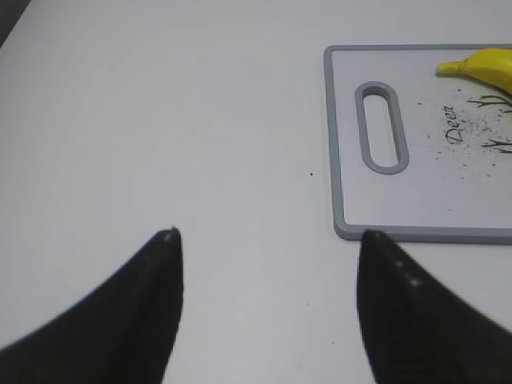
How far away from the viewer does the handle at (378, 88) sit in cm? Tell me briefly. 46.5 cm or so.
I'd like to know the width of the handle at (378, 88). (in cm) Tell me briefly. roughly 4.0 cm
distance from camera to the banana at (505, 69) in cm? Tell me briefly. Close to 43.6 cm.
